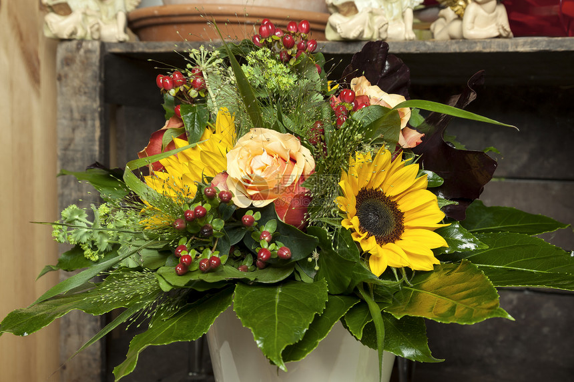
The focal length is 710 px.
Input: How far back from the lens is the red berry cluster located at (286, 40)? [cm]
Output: 68.4 centimetres
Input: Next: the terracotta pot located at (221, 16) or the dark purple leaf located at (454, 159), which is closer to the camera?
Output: the dark purple leaf
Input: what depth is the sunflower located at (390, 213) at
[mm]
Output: 667 millimetres
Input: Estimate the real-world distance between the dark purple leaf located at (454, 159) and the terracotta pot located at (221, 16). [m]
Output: 0.400 metres
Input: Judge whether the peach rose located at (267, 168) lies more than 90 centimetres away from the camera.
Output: no
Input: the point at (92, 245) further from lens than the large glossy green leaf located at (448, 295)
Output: yes
